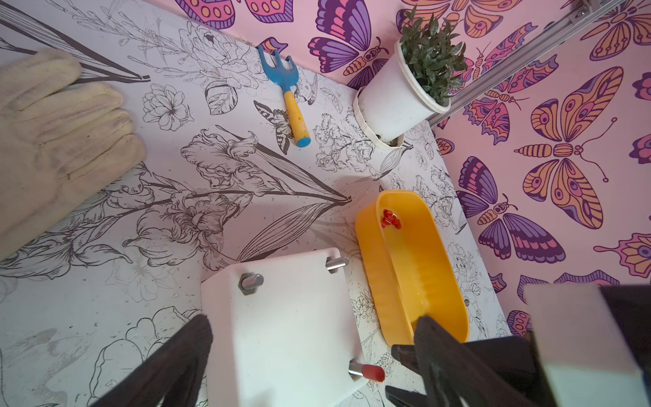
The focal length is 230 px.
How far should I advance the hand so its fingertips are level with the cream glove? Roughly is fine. Roughly 6 inches.
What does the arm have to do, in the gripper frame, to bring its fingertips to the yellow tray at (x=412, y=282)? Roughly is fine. Move 7 inches to the right, 10 inches down and 10 inches forward.
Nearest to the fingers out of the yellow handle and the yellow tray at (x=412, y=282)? The yellow handle.
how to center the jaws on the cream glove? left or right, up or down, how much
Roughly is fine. 9 inches to the left; 1 inch up.
